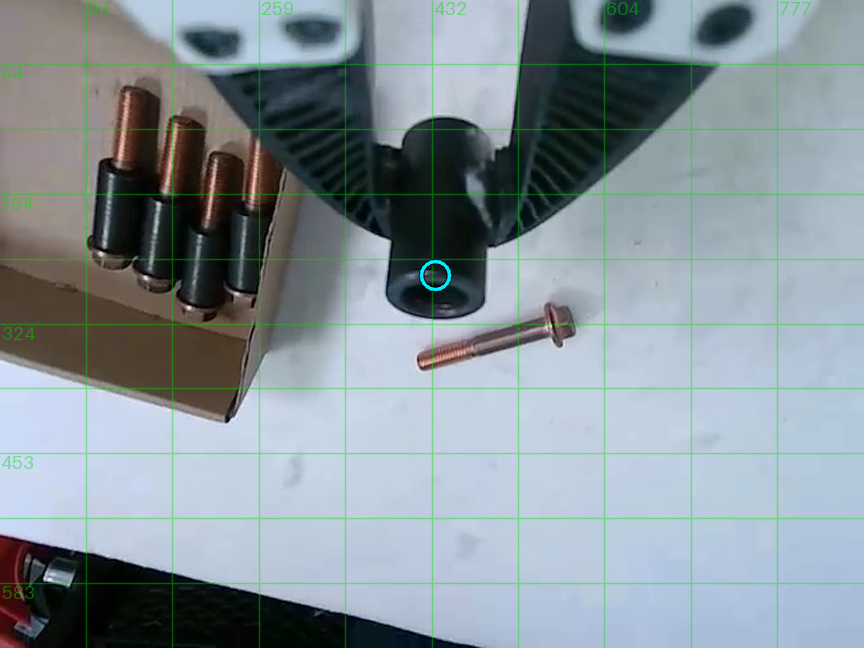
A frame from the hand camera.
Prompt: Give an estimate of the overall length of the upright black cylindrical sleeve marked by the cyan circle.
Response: Estimated 43mm.

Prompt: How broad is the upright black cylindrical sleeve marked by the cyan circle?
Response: roughly 20mm

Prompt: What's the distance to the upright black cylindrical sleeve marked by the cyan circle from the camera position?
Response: About 116mm from the camera.

